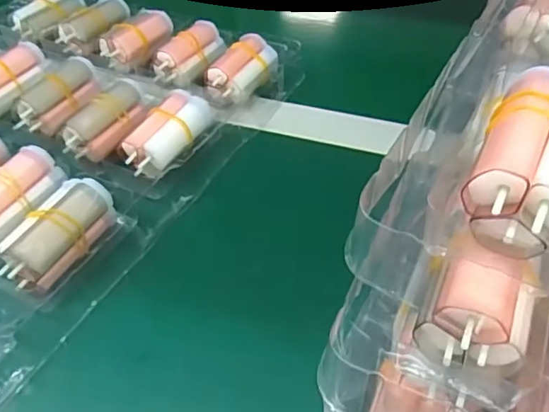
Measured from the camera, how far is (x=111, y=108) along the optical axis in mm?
375

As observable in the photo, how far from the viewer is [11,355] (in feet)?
0.891

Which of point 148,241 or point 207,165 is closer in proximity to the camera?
point 148,241

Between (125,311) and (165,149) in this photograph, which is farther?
(165,149)

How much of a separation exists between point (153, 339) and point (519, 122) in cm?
20.7

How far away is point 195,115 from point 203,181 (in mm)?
47

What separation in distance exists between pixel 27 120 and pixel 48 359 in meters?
0.194

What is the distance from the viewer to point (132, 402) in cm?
26.0

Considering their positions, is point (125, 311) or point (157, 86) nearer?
point (125, 311)

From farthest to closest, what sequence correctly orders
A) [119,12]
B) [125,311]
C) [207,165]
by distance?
[119,12], [207,165], [125,311]

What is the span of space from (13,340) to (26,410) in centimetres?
4.0

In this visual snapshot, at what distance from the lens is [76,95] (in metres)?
0.401

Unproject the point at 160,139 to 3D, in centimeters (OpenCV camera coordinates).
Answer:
(-7.5, -4.3, 35.1)

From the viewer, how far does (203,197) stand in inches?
14.05

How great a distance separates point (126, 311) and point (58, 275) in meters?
0.043

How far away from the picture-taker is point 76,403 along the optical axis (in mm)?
259

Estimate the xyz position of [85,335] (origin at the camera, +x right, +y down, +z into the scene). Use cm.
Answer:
(-9.9, 6.8, 28.2)

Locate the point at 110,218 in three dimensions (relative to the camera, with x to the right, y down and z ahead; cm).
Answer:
(-9.8, 0.7, 32.0)

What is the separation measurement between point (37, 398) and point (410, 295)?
0.617 feet

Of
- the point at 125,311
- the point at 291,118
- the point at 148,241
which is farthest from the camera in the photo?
the point at 291,118

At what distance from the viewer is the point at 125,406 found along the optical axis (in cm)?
25.8

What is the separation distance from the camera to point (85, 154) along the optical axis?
36.9 centimetres

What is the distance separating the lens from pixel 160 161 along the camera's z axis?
1.142 ft
